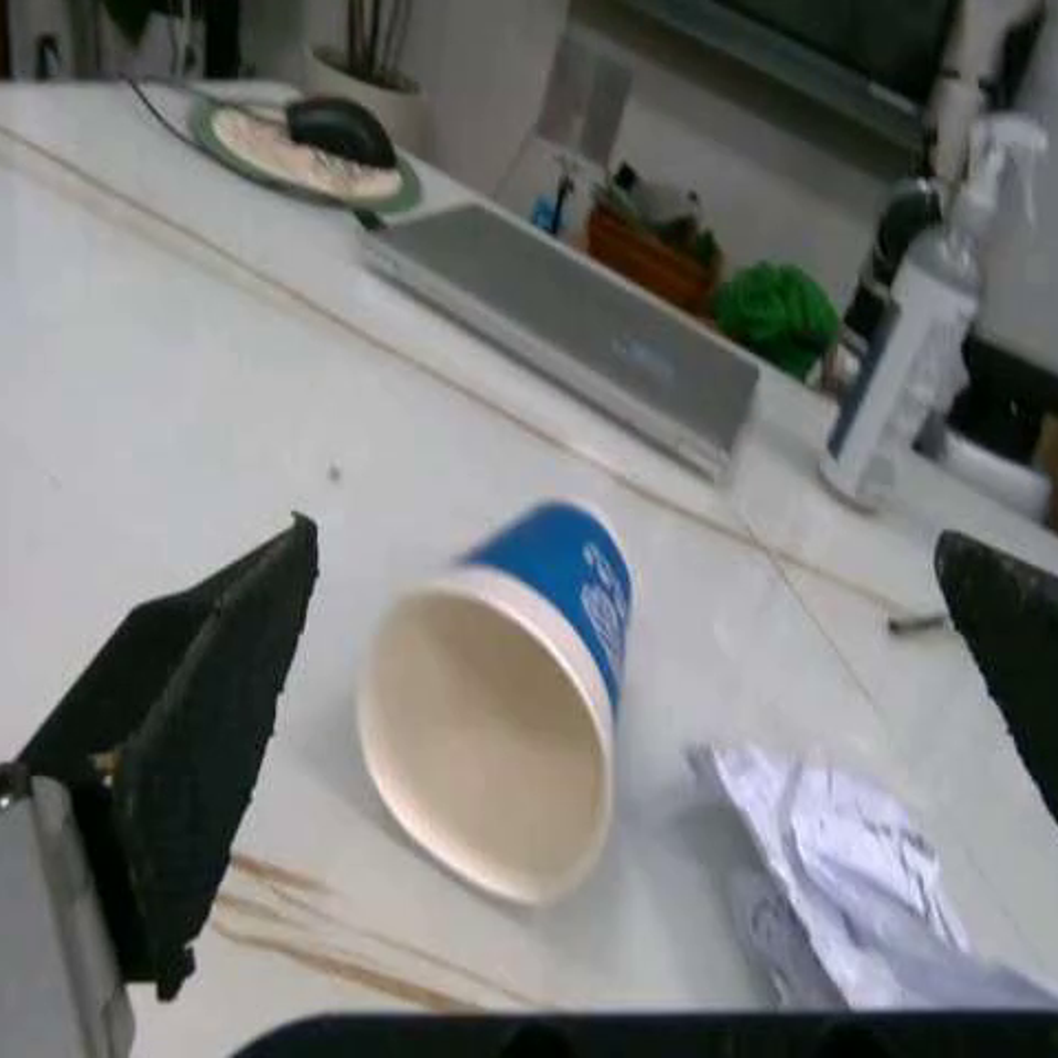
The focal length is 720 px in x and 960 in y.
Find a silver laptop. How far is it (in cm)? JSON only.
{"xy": [494, 274], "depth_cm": 58.1}
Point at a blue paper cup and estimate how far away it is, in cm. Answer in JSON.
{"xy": [494, 671], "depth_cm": 22.9}
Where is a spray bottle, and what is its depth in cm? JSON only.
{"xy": [935, 298], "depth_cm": 48.3}
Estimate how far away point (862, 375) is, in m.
0.525
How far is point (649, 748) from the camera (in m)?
0.318
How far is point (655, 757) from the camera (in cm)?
31.6
